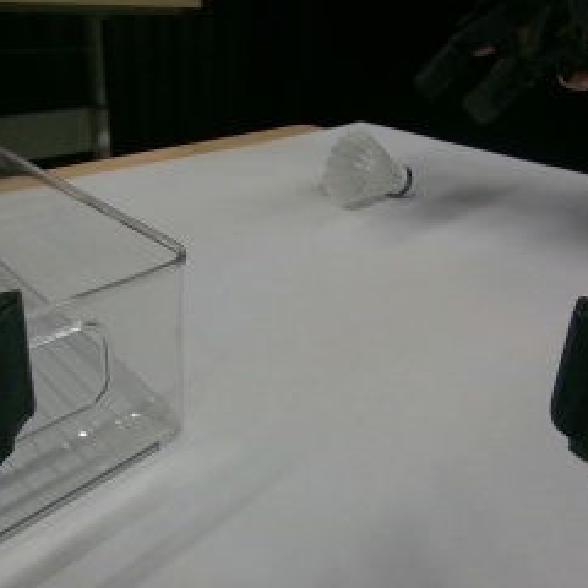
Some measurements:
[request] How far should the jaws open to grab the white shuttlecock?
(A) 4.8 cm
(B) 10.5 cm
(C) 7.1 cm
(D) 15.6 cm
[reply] C
